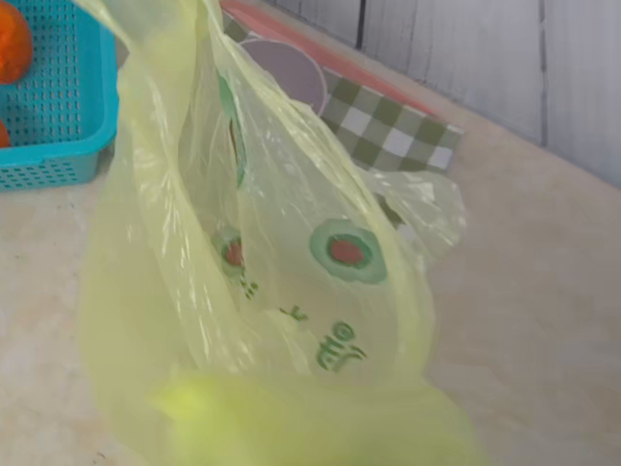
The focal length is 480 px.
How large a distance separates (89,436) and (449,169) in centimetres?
41.7

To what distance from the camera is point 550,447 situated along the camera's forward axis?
45.2cm

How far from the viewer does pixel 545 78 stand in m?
0.54

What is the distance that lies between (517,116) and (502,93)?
0.097 feet

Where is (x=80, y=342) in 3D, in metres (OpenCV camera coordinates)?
(-0.202, 0.090, 0.390)

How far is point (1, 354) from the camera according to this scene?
0.37 m

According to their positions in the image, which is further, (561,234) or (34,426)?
(561,234)

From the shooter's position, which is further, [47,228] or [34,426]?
[47,228]

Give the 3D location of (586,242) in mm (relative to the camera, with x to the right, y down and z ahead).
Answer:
(256, 8, 541)

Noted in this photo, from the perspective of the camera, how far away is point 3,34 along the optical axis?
42.0 centimetres

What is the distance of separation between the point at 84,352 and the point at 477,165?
0.43 meters

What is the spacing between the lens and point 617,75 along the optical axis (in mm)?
518

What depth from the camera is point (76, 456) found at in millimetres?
362

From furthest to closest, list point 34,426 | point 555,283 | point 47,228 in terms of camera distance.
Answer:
point 555,283
point 47,228
point 34,426

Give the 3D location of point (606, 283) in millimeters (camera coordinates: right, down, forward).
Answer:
(265, 43, 526)

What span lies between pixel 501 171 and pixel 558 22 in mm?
136

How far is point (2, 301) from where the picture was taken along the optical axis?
0.39 meters

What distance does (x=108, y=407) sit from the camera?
1.224 feet

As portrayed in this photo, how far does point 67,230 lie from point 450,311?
36.4 centimetres

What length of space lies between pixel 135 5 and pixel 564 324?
45.8cm

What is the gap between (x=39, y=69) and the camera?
0.47 meters

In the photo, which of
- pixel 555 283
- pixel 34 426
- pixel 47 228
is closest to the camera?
pixel 34 426

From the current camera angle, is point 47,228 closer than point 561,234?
Yes
